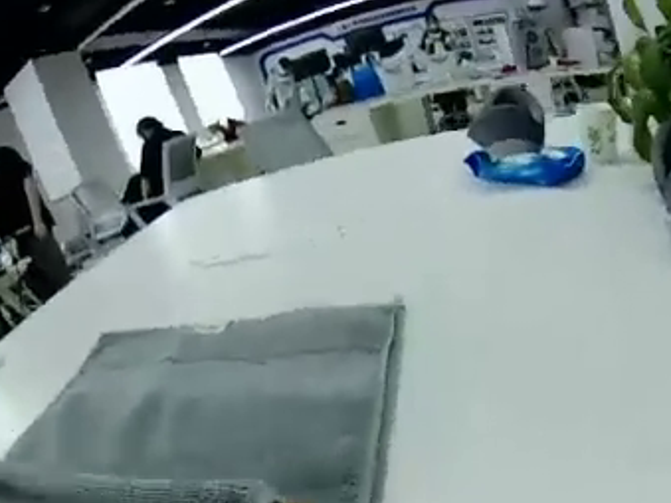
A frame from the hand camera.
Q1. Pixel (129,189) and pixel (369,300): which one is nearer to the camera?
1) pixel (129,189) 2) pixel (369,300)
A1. 2)

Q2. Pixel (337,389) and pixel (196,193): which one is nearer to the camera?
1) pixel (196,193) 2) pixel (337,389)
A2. 2)

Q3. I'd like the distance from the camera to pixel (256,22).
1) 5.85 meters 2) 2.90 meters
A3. 1)

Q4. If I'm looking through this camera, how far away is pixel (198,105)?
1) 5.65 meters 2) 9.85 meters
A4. 1)

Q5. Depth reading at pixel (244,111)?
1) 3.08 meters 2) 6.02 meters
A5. 2)

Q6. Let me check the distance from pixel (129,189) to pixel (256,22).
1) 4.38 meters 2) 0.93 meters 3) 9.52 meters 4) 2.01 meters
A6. 1)

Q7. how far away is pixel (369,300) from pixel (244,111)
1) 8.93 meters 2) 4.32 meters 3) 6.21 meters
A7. 3)

